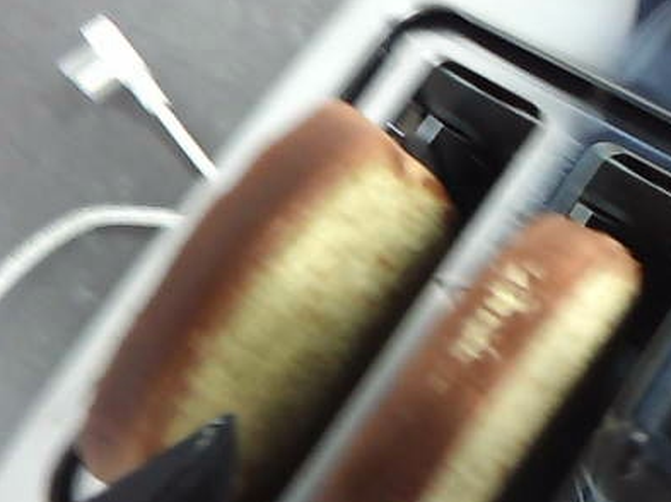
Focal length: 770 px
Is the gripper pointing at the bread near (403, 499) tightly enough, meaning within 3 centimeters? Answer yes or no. Yes.
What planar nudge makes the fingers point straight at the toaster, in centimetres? You'd go 3.9 centimeters right and 5.2 centimeters up.
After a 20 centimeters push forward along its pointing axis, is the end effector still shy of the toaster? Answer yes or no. No.
